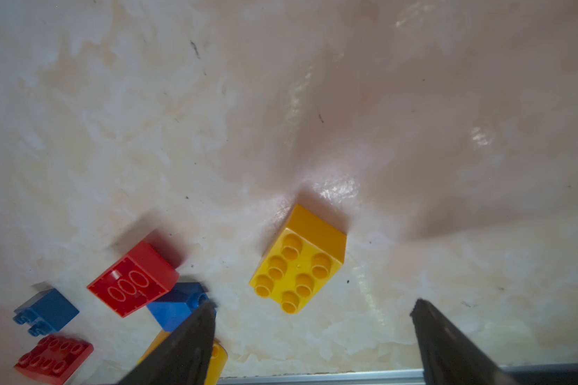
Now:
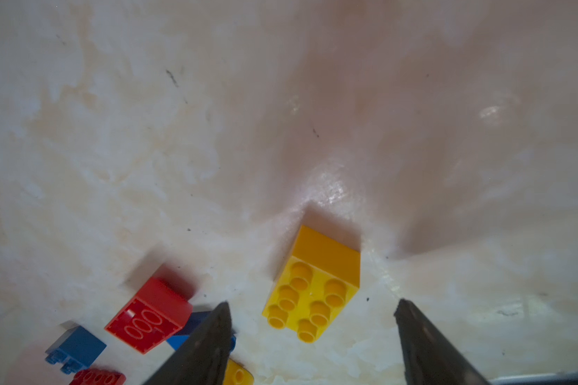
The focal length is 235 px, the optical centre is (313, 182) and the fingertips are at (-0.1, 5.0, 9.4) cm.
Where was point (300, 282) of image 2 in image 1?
[290, 252]
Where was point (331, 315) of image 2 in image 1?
[315, 287]
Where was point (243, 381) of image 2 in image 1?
[217, 356]
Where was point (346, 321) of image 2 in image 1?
[325, 301]
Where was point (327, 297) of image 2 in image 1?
[313, 269]
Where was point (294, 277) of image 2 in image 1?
[285, 247]
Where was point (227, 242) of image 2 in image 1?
[222, 214]
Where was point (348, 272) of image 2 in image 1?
[334, 249]
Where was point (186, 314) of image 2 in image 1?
[172, 280]
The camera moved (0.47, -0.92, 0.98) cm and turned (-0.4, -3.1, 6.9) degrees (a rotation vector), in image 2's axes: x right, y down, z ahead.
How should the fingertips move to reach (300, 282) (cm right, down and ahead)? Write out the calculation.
In image 1: (290, 252)
Lens distortion: small
Without the rotation = (290, 252) rotated by (0.4, 3.1, -6.9) degrees = (311, 252)
Disparity in y = 252 - 282 = -30 px
Pixels from centre = 252 - 182 = 70 px
Depth = (focal length · move down - pixels from centre · move ahead) / disparity = (235 · (-0.92) - 70 · 0.98) / (-30) = (-216.2 - 68.6) / (-30) = -284.8 / (-30) = 9.5 cm
Right of the camera ≈ -0.5 cm
Down from the camera ≈ 3.8 cm
Offset = (right, down, depth) - fingertips = (-0.5, 3.8, 9.5) - (-0.1, 5.0, 9.4) = (-0.4, -1.2, 0.1) cm
If I closed now, would that point be between the fingertips? maybe
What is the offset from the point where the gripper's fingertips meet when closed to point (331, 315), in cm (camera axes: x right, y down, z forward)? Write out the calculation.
In image 1: (315, 287)
Lens distortion: small
Without the rotation = (315, 287) rotated by (0.4, 3.1, -6.9) degrees = (340, 284)
Disparity in y = 284 - 315 = -31 px
Pixels from centre = 284 - 182 = 102 px
Depth = (focal length · move down - pixels from centre · move ahead) / disparity = (235 · (-0.92) - 102 · 0.98) / (-31) = (-216.2 - 99.96) / (-31) = -316.16 / (-31) = 10.2 cm
Right of the camera ≈ 0.8 cm
Down from the camera ≈ 5.4 cm
Offset = (right, down, depth) - fingertips = (0.8, 5.4, 10.2) - (-0.1, 5.0, 9.4) = (0.9, 0.4, 0.8) cm
If I closed now, would that point be between the fingertips? maybe
